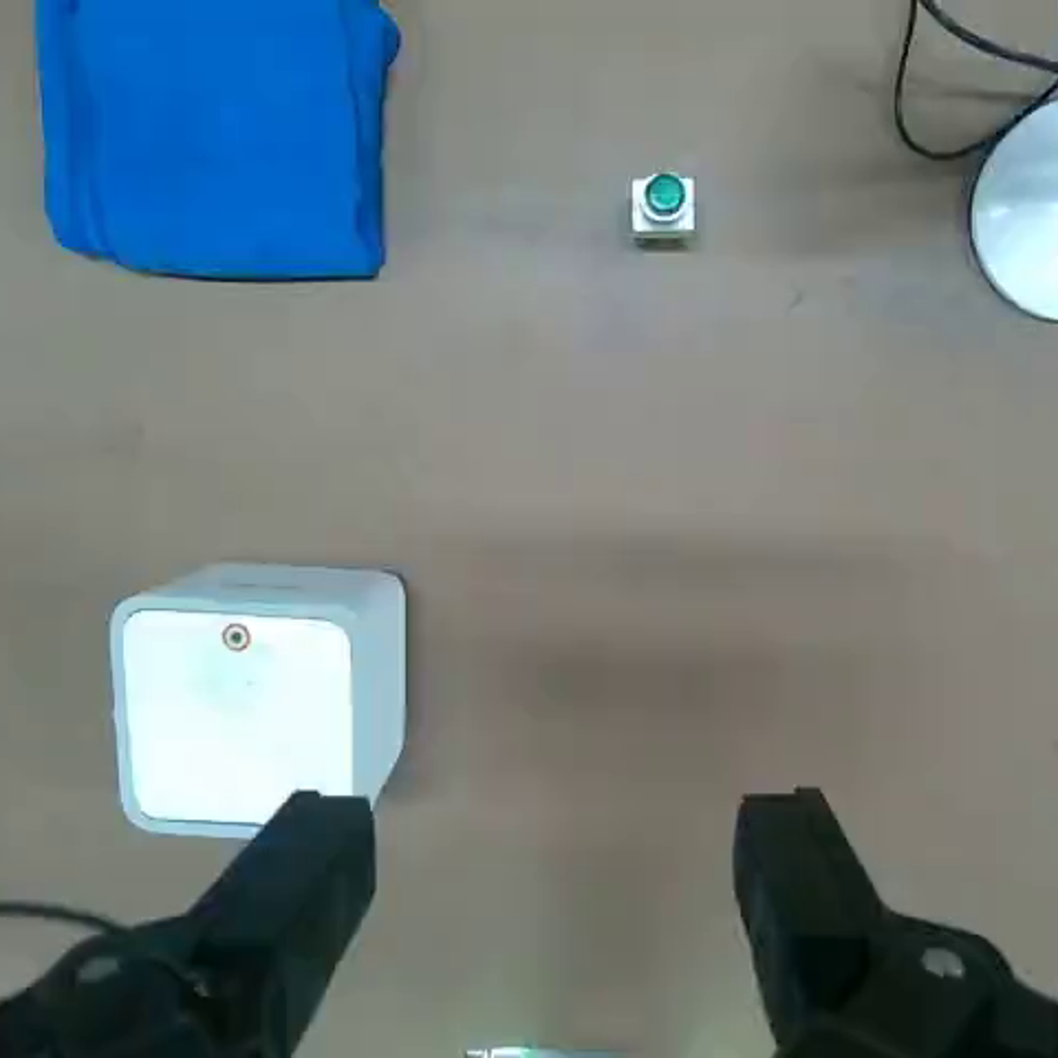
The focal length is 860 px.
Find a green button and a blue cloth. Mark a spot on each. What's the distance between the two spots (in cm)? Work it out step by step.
Green button: at (664, 197), depth ≈ 47.5 cm
Blue cloth: at (214, 126), depth ≈ 51.5 cm
Difference across the image ≈ 27.8 cm
Depth difference = 51.5 - 47.5 = 4.0 cm
Straight-line distance = √(difference across the image² + depth difference²) = √(27.8² + 4.0²) = 28.1 cm
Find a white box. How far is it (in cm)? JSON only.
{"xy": [258, 673], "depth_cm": 48.8}
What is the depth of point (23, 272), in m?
0.563
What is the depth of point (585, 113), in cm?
54.0
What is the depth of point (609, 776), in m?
0.632
